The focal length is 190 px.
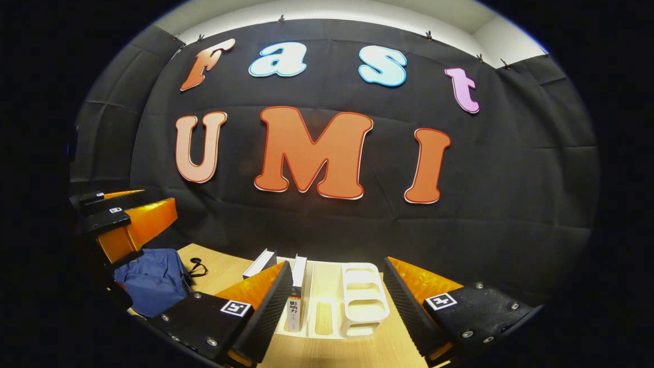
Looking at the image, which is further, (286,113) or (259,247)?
(259,247)

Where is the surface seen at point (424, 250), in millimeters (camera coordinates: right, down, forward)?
(403, 316, 631)

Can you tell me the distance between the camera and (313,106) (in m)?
0.551

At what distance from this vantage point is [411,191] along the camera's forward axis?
0.576 metres

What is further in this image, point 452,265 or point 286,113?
point 452,265

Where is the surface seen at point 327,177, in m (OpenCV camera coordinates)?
(0.002, -0.023, 0.567)

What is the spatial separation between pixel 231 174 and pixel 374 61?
0.736 m

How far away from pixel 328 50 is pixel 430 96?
45.5 cm

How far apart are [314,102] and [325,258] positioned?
65.5 centimetres

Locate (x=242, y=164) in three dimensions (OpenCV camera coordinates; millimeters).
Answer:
(-291, -76, 579)

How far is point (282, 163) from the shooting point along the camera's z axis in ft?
1.861

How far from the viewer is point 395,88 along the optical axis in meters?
0.552

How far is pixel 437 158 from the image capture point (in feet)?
1.842

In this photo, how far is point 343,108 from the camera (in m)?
0.553

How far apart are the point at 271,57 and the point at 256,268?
83.1cm

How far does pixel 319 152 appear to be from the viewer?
0.552 metres

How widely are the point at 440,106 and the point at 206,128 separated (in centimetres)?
91.2

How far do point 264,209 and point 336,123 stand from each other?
408 mm

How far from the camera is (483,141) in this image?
55.9 centimetres

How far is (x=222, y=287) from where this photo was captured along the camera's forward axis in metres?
0.482
